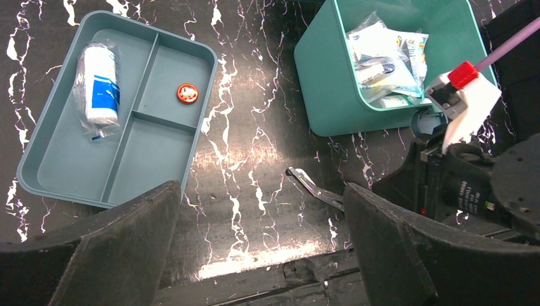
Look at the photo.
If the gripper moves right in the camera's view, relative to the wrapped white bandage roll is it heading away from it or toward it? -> away from it
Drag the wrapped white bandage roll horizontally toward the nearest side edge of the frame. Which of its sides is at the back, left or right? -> right
